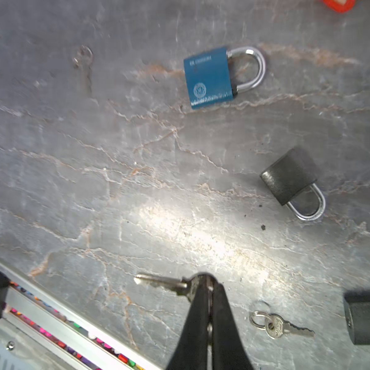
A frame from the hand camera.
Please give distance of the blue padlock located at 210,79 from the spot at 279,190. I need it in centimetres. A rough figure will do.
10 centimetres
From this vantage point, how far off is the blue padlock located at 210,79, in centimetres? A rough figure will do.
16 centimetres
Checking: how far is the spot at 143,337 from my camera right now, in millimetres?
219 millimetres
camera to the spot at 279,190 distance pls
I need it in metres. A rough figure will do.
0.15 metres
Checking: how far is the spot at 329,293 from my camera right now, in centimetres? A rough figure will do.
16 centimetres
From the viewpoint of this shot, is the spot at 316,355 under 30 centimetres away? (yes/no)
Yes
